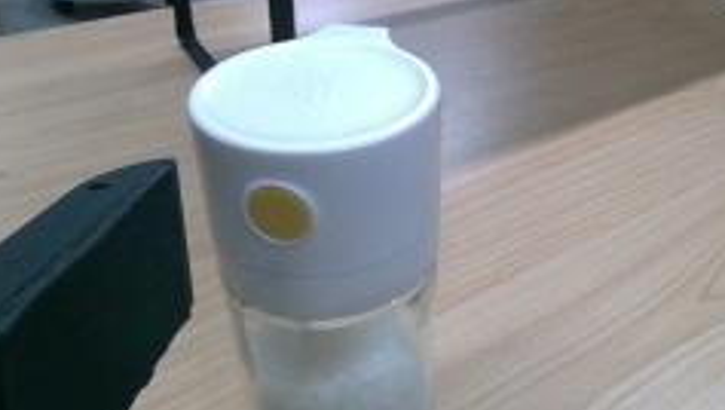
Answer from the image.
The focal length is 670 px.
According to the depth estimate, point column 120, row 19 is 62.4 cm from the camera.
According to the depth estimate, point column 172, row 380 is 28.7 cm from the camera.
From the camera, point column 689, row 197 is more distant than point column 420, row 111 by 21.0 cm.
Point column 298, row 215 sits 16.4 cm from the camera.
